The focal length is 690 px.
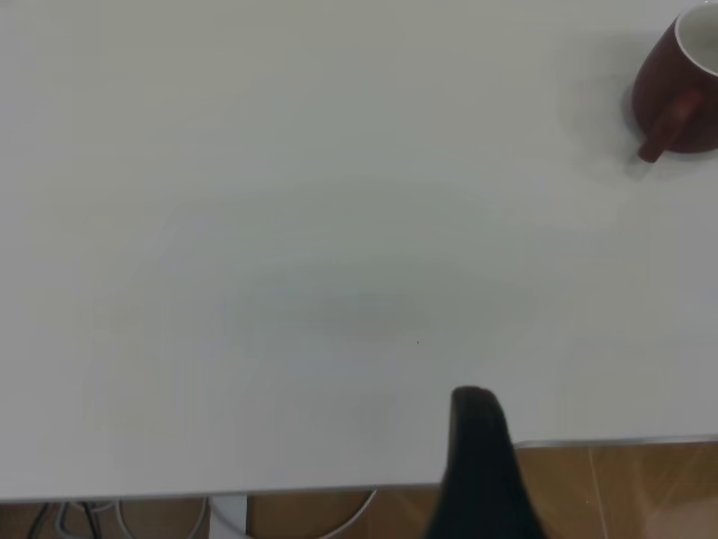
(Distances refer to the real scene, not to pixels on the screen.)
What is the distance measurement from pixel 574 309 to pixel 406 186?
0.157 m

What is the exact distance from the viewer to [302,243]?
51.7cm

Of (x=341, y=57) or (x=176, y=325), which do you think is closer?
(x=176, y=325)

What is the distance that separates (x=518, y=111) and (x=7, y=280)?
0.415 meters

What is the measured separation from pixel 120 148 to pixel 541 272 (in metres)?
0.342

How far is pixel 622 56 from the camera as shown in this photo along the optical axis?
1.953 ft

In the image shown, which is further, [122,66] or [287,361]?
[122,66]

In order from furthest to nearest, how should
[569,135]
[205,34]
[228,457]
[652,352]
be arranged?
1. [205,34]
2. [569,135]
3. [652,352]
4. [228,457]

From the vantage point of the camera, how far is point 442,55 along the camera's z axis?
59.4 cm

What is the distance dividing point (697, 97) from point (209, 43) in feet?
1.285

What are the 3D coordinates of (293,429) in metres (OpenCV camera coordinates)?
(-0.049, 0.101, 0.459)

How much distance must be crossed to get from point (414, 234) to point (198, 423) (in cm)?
20.7

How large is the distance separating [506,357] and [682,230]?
17.4 cm

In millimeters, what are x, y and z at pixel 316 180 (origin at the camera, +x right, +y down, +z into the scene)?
(-39, -77, 541)

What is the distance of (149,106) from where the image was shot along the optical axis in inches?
22.37

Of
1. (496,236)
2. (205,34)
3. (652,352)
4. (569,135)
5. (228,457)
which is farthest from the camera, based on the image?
(205,34)

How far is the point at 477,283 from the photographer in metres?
0.505

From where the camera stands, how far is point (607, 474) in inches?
45.97

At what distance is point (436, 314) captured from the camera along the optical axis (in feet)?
1.623

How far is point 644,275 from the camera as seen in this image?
20.04 inches

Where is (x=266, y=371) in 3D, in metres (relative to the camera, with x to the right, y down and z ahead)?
(-0.069, 0.065, 0.476)

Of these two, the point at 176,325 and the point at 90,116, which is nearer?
the point at 176,325

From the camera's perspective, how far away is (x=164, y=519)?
112.9 cm
